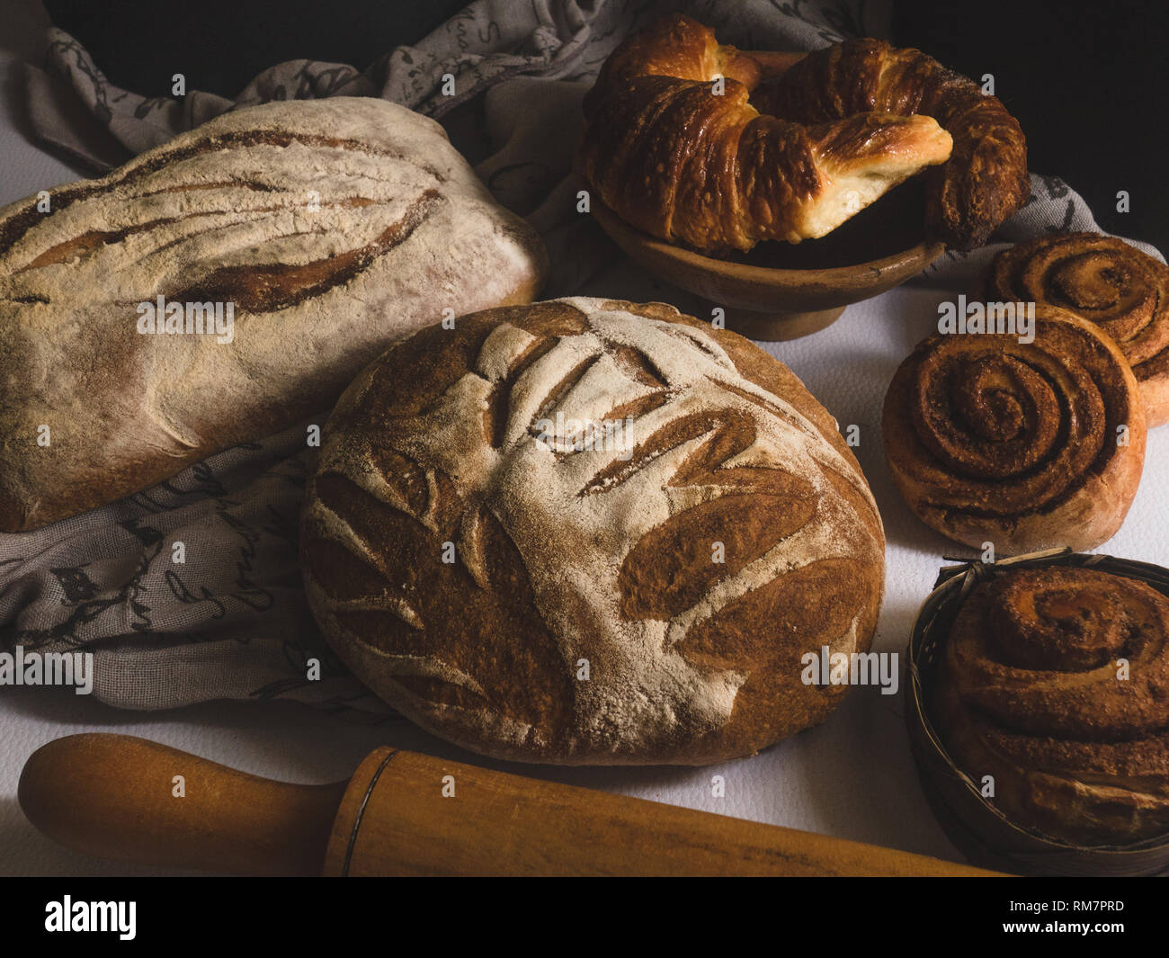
Would you mind estimating how wide the flour dusted bread at (591,537) is in cm? No need to be exact. Approximately 20 cm
Not the length, the width: how wide is the cinnamon roll swirl at (1018,435) in cm? No need to be exact. Approximately 10 cm
How long is the croissant at (790,140) at its longest point in cm? No need to be exact. Approximately 19 cm
Between the rolling pin at (397,819) and the croissant at (790,140), how far is it in cm? No need to be exact. Approximately 31 cm
For this image, determine the depth of the cinnamon roll swirl at (1018,435). (in cm) No need to be exact. Approximately 52 cm
